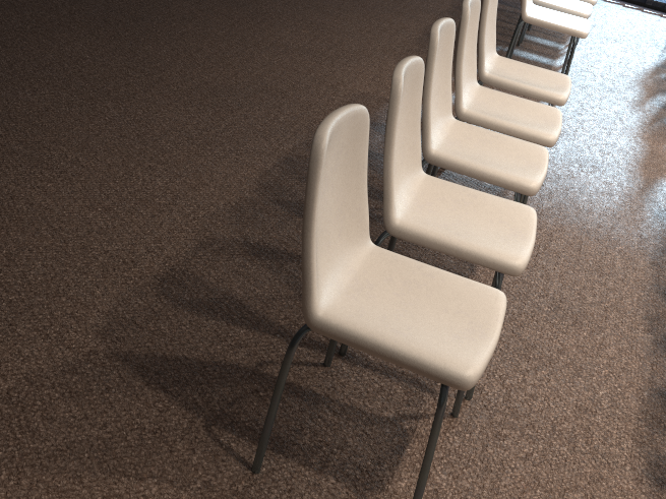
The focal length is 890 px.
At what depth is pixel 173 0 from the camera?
5.87m

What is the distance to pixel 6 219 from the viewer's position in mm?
3168

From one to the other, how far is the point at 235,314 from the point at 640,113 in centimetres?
386

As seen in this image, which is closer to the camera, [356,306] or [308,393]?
[356,306]

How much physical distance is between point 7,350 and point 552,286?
1.99 m

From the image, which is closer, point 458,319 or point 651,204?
point 458,319

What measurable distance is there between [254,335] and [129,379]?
0.43 metres

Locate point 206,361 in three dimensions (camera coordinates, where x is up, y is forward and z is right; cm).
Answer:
(-32, 272, -37)

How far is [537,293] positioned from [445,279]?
1114 mm

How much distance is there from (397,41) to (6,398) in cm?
431

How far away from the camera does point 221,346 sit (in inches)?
110

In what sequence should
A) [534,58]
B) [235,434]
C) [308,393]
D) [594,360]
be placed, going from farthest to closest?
[534,58]
[594,360]
[308,393]
[235,434]

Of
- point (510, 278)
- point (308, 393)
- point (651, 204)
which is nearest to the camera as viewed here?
point (308, 393)

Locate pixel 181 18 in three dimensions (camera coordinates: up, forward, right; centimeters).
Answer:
(145, 556, -96)

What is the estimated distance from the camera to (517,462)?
8.52 ft

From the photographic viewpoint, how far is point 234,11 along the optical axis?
5.94m

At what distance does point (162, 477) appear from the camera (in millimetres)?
2311

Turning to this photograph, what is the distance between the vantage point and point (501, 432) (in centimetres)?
270

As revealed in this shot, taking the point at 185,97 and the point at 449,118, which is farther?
the point at 185,97

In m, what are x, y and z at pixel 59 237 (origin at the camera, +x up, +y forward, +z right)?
(0.05, 3.13, -0.93)

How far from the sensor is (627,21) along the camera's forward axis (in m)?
8.43

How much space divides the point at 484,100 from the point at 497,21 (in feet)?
12.0

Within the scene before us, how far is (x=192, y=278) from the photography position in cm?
307
